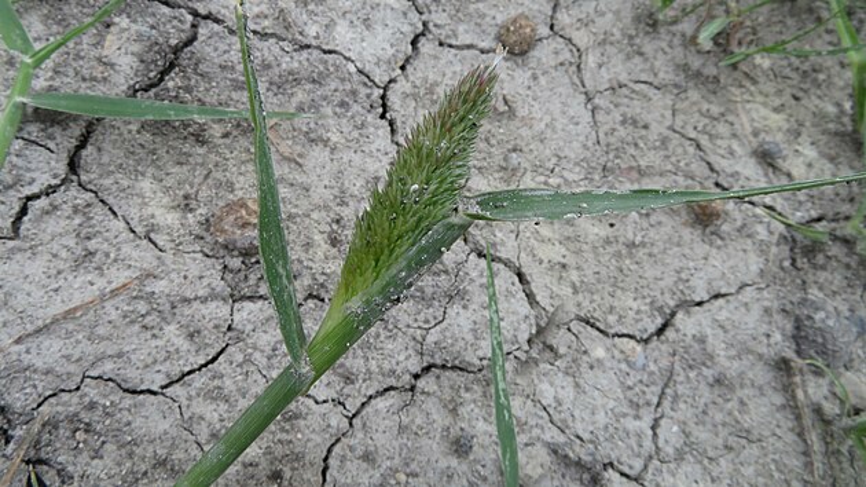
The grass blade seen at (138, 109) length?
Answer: ~4.2 cm
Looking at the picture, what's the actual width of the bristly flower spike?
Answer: ~0.9 cm
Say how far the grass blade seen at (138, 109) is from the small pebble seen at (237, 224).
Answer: ~2.3 cm
